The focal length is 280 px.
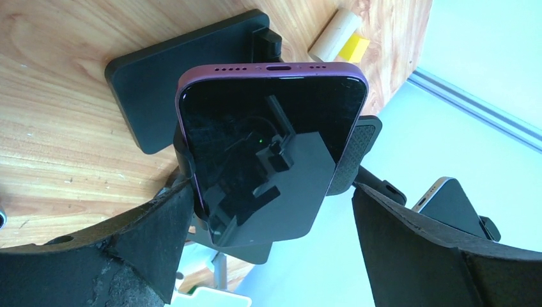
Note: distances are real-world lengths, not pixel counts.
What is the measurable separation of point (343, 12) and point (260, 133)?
0.199 metres

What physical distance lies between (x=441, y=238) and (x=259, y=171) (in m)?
0.079

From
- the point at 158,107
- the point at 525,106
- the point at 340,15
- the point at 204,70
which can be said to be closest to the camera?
the point at 204,70

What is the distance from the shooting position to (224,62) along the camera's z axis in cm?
19.1

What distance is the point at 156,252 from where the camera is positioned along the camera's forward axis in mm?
101

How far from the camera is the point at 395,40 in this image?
42.0 cm

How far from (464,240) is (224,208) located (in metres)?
0.107

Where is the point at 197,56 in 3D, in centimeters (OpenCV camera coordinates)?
(-4.9, -6.2, 17.3)

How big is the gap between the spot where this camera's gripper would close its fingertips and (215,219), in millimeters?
37

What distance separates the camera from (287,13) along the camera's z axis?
8.54 inches

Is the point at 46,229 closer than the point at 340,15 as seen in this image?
Yes

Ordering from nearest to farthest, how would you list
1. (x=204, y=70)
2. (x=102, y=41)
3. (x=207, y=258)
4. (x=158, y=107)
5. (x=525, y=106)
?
(x=204, y=70) → (x=102, y=41) → (x=158, y=107) → (x=207, y=258) → (x=525, y=106)

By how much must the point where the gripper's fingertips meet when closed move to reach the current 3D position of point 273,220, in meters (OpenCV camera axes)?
(0.000, 0.020, 0.013)

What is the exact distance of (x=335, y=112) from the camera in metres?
0.117

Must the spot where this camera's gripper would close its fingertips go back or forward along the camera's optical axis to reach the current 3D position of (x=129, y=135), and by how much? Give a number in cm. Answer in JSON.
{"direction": "forward", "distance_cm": 3.2}

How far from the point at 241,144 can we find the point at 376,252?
0.073 metres

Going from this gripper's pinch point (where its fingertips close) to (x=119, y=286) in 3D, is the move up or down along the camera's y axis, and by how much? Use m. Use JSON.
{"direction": "down", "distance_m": 0.019}

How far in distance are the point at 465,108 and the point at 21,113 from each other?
0.724 metres

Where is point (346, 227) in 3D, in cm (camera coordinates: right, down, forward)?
(16.6, 16.9, 65.6)

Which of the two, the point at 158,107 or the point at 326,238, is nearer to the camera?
the point at 158,107

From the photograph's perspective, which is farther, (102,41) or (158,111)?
(158,111)

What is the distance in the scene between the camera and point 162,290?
0.108 metres

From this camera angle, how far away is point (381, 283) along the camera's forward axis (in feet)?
0.359

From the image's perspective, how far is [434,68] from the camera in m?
0.603

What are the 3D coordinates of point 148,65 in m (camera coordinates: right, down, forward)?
(-0.071, -0.051, 0.153)

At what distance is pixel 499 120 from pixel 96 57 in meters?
0.707

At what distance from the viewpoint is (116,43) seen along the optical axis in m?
0.141
